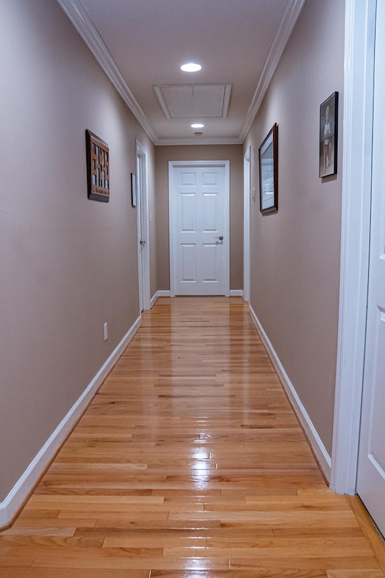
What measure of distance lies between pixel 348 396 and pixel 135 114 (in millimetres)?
4254

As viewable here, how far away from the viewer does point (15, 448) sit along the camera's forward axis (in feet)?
6.18

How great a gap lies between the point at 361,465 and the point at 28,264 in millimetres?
1628

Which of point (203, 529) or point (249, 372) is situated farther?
point (249, 372)

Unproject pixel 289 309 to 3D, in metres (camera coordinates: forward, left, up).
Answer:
(3.13, -0.65, -0.14)

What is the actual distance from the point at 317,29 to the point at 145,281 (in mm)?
4397

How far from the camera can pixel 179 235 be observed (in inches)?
292

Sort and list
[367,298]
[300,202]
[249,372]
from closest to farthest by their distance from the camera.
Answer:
[367,298] → [300,202] → [249,372]

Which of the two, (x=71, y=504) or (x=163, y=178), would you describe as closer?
(x=71, y=504)

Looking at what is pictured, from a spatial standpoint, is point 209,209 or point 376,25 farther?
point 209,209

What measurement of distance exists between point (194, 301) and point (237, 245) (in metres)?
1.12

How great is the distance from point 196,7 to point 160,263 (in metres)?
4.82

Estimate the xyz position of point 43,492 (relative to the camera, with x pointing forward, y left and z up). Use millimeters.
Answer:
(2024, 647, -882)

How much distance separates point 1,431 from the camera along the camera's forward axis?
177 cm

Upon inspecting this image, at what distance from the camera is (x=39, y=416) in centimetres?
216

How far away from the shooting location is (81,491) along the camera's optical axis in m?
2.03

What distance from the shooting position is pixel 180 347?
14.5ft

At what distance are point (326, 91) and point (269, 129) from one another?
2.03 meters

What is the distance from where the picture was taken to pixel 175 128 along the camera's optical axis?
6.31 metres

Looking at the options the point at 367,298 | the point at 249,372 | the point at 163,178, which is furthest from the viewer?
the point at 163,178

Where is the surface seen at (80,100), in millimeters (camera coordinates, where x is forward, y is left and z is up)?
(2950, 697, 1177)

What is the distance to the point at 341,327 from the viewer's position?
1.87 m

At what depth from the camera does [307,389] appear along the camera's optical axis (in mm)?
2563
